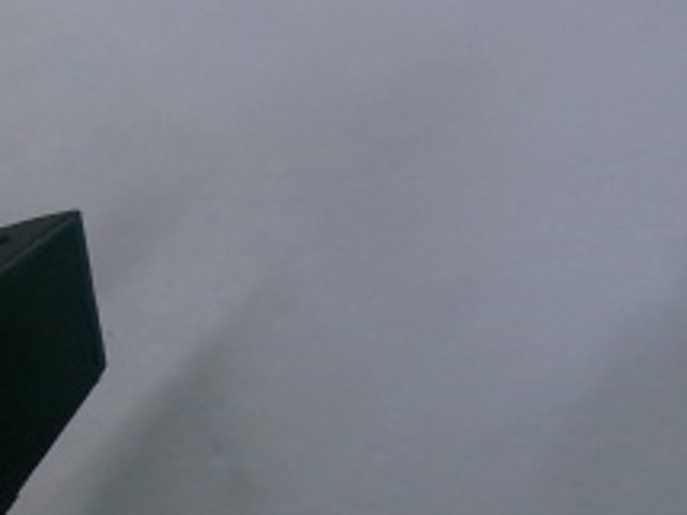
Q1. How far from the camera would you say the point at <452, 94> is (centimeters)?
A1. 12.8

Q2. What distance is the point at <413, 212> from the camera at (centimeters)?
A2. 11.8

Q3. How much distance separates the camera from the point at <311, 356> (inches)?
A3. 4.3

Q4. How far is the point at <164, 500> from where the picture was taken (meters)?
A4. 0.103

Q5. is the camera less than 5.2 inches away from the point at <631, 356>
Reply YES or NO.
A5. YES

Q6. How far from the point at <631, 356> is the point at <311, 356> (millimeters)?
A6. 49

